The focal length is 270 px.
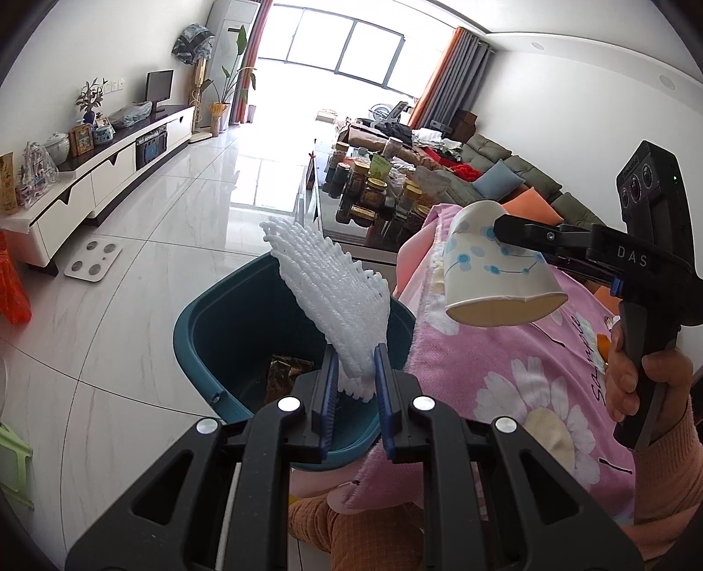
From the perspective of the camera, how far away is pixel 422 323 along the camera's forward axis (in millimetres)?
218

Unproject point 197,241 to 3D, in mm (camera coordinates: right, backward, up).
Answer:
(-776, -1162, 205)

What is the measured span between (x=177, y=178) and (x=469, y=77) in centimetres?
357.7

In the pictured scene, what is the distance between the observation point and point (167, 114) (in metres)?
1.416

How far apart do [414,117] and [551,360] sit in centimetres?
364.5

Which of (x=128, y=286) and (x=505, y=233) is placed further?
(x=128, y=286)

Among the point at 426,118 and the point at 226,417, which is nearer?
the point at 226,417

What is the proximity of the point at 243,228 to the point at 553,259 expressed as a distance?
1.434 metres

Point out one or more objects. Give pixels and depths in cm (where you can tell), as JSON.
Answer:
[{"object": "brown wrapper", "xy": [286, 374]}, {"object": "white foam fruit net", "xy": [333, 289]}, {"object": "floor scale", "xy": [92, 259]}, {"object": "white TV cabinet", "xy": [101, 175]}, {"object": "pink flowered tablecloth", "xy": [505, 364], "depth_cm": 20.8}, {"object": "teal trash bin", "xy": [206, 307], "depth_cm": 23.1}]

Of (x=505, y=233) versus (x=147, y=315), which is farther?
(x=147, y=315)

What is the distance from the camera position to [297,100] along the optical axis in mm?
3719

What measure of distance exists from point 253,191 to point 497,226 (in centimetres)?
180.3

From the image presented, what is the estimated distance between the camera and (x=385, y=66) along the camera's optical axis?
3535 millimetres

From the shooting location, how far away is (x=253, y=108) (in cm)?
286.9

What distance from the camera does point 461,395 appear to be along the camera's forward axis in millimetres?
170

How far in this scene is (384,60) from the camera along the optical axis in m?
3.447

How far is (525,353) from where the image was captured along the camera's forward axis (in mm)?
227

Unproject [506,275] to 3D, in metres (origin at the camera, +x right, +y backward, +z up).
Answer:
(0.094, -0.148, 0.005)
